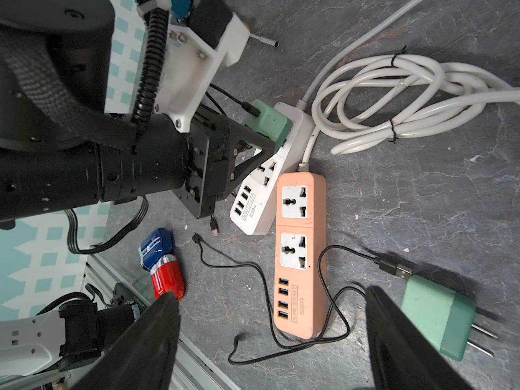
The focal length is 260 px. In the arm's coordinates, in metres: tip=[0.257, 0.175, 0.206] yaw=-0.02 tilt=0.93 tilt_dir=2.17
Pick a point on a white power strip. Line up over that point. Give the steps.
White power strip: pixel (255, 208)
Spot straight below the gripper: (270, 314)
Error right in the picture ≈ -0.148 m
Error up in the picture ≈ 0.058 m
Picture right, in the arm's axes = (cos(yaw), sin(yaw)) = (cos(-0.02), sin(-0.02)) = (1.000, -0.020)
Picture up, in the arm's axes = (-sin(yaw), cos(yaw)) = (0.020, 1.000)
Move = error right × picture right + error up × picture up = -0.148 × (1.000, -0.020) + 0.058 × (0.020, 1.000) = (-0.147, 0.061) m
Target = tip + move = (0.257, 0.175) + (-0.147, 0.061) = (0.110, 0.236) m
Length of the move = √((-0.147)² + 0.061²) = 0.159 m
Lined up already (within 0.02 m)? 0.159 ≥ 0.02, so no
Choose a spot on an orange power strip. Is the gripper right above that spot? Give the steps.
Orange power strip: pixel (301, 299)
Spot straight below the gripper: (270, 314)
Error right in the picture ≈ -0.087 m (as if seen from straight overhead; perspective puts the point's pixel right of the landing spot)
Error up in the picture ≈ -0.033 m (as if seen from straight overhead; perspective puts the point's pixel above the landing spot)
Picture right, in the arm's axes = (cos(yaw), sin(yaw)) = (cos(-0.02), sin(-0.02)) = (1.000, -0.020)
Picture up, in the arm's axes = (-sin(yaw), cos(yaw)) = (0.020, 1.000)
Move = error right × picture right + error up × picture up = -0.087 × (1.000, -0.020) + (-0.033) × (0.020, 1.000) = (-0.088, -0.031) m
Target = tip + move = (0.257, 0.175) + (-0.088, -0.031) = (0.169, 0.144) m
Length of the move = √((-0.088)² + (-0.031)²) = 0.093 m
Lined up (within 0.02 m)? 0.093 ≥ 0.02, so no
